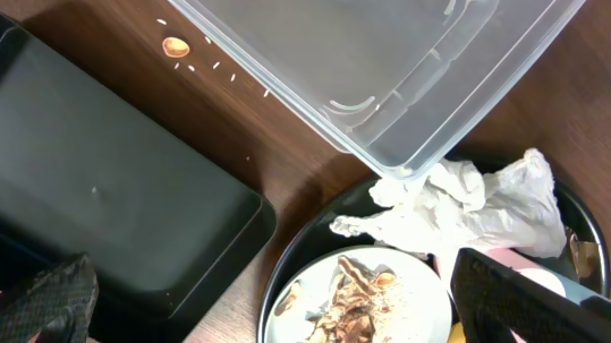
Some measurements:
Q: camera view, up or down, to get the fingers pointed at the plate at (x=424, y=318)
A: Down
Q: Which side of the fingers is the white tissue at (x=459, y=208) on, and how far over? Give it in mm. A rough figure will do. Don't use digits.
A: Right by one hundred fifty-seven millimetres
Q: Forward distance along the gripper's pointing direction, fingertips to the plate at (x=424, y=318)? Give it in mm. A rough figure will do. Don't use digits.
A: One hundred eighty millimetres
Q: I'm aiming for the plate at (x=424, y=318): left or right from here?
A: Right
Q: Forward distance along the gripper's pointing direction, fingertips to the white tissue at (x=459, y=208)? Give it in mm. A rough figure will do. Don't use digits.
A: One hundred eighty-eight millimetres
